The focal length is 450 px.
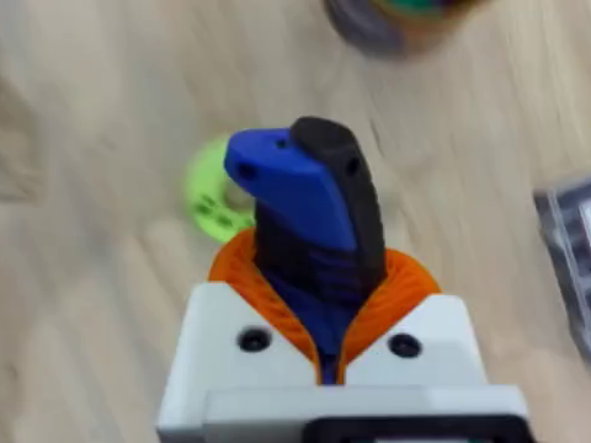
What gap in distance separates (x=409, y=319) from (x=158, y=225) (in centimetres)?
29.7

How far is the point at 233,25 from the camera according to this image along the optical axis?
14.69 inches

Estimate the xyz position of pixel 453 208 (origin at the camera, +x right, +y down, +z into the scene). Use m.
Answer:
(0.150, -0.012, 0.421)

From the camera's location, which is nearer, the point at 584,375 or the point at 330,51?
the point at 330,51

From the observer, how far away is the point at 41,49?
36.0 cm

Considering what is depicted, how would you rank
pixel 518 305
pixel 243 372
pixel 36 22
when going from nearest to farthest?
pixel 243 372, pixel 36 22, pixel 518 305

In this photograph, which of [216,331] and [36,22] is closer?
[216,331]

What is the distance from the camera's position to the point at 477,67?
0.40 metres

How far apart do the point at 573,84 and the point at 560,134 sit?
48mm

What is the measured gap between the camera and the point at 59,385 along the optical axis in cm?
39.9

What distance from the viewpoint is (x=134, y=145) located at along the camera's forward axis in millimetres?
377

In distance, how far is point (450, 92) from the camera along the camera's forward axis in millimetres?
403

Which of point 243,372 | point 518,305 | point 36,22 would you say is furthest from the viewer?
point 518,305

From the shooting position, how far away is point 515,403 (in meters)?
0.10

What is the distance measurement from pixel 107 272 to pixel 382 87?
0.938 feet

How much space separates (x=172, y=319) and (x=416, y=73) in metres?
0.31

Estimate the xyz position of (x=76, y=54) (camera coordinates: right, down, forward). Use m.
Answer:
(-0.173, -0.133, 0.363)

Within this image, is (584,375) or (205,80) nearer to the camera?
(205,80)

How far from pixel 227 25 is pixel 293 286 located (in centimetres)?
28.4

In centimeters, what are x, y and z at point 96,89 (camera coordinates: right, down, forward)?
(-15.9, -10.7, 36.8)

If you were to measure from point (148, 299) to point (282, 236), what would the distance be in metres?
0.27

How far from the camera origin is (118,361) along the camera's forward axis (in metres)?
0.40

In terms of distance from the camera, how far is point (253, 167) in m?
0.15
